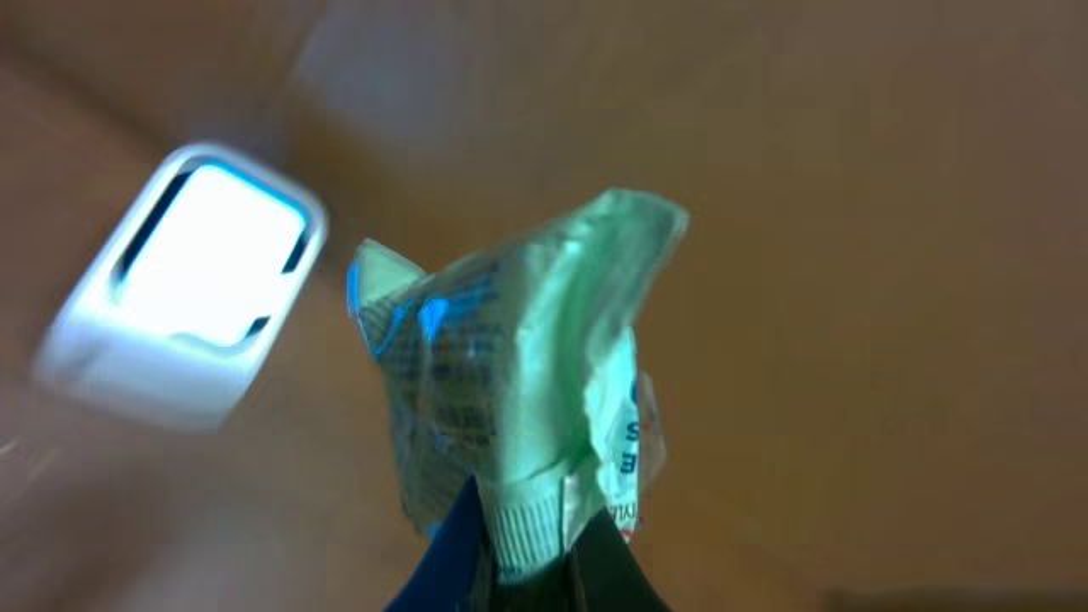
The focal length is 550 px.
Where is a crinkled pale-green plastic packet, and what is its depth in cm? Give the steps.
Pixel: (512, 368)
Edge pixels: (514, 242), (576, 538)
Apparent span = sqrt((576 - 514)^2 + (538 - 242)^2) = 302 px
Real span: about 4.1 cm
Depth = focal length * real span / apparent span = 550 * 4.1 / 302 = 7.5 cm
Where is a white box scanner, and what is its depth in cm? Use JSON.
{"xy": [184, 284], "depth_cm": 27.2}
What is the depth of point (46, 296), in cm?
29.3
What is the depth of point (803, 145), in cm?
26.9
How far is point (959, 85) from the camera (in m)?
0.235
